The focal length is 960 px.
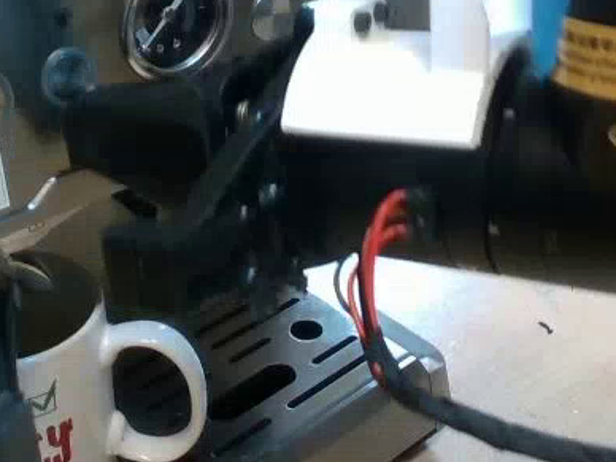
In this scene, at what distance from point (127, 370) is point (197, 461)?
7.6cm

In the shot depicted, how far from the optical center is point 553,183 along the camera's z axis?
0.727 ft

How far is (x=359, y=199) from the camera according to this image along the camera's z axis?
0.796ft

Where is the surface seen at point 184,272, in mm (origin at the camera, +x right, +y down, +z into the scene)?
(-27, 9, 211)

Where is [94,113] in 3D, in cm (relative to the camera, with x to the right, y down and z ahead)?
(-6.3, -3.5, 28.4)

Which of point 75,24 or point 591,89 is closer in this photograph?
point 591,89

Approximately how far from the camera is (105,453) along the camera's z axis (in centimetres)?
42.8

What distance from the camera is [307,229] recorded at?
254 millimetres

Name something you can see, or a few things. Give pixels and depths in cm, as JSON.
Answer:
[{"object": "white mug", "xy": [65, 385], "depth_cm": 38.9}]

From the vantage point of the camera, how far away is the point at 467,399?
580mm

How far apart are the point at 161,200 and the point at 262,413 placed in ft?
0.74

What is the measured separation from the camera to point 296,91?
9.46 inches

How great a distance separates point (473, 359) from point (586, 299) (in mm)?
110

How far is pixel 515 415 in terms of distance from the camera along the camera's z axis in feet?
1.87

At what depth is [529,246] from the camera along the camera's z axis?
233 mm

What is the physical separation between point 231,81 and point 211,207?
0.192 feet

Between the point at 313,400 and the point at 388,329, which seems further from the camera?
the point at 388,329

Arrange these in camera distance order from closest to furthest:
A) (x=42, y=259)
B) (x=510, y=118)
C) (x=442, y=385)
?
(x=510, y=118), (x=42, y=259), (x=442, y=385)
